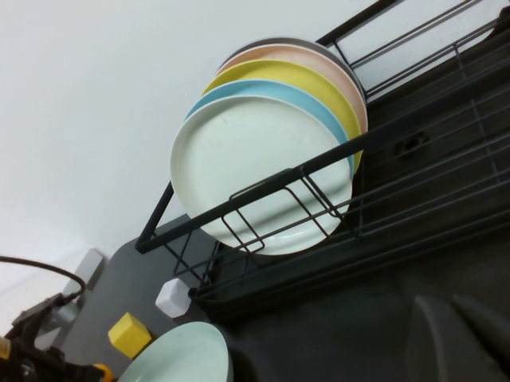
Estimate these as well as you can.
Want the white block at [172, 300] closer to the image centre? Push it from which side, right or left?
Left.

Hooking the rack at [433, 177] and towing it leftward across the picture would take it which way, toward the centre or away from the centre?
Toward the centre.

